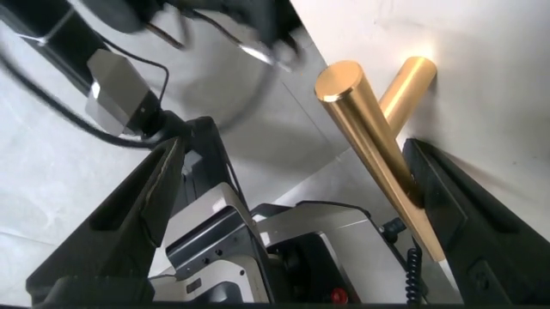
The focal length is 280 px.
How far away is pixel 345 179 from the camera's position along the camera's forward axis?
90.7 cm
